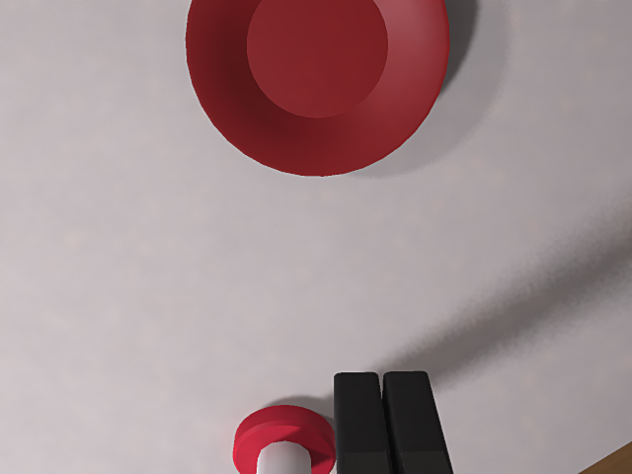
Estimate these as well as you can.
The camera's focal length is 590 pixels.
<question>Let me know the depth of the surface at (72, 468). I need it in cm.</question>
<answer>53.5 centimeters</answer>
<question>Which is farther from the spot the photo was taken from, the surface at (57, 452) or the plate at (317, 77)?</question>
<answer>The surface at (57, 452)</answer>
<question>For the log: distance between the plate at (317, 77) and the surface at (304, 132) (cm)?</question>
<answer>3.5 centimeters</answer>
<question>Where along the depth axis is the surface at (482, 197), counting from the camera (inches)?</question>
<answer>16.0 inches</answer>
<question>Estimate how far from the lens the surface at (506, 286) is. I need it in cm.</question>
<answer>44.3 centimeters</answer>
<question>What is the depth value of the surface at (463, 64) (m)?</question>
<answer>0.360 meters</answer>
